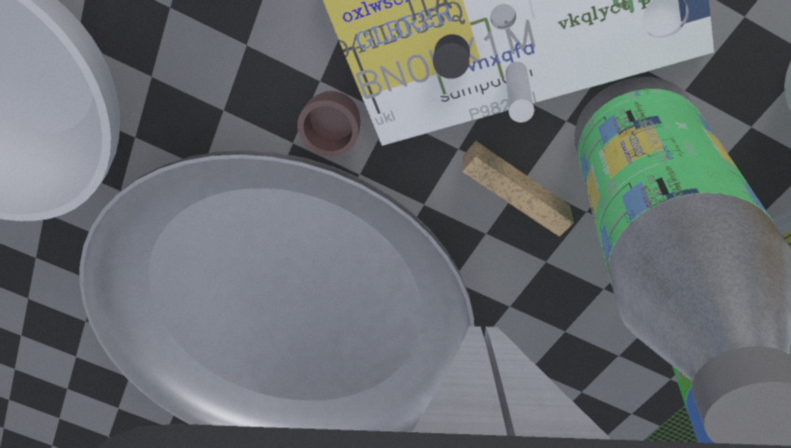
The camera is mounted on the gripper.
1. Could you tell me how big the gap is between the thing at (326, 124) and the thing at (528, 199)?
Approx. 55 millimeters.
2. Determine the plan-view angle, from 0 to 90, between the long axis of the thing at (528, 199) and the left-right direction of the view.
Approx. 34 deg.
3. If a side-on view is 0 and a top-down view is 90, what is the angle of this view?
Approx. 55 deg.
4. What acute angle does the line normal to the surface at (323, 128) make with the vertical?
Approx. 0 deg.
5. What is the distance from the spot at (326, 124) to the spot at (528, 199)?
Approx. 110 millimeters.
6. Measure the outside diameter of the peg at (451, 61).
Approx. 17 millimeters.
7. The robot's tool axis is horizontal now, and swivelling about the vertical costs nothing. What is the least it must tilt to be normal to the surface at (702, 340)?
Approx. 25 deg.
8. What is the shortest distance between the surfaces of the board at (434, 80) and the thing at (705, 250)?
Approx. 5 millimeters.
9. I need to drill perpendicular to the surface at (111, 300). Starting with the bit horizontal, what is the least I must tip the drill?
Approx. 59 deg.
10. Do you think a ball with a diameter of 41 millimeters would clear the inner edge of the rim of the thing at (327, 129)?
Nope.
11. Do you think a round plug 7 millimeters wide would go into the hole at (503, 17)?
Yep.
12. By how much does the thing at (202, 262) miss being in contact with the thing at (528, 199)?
Approx. 35 millimeters.
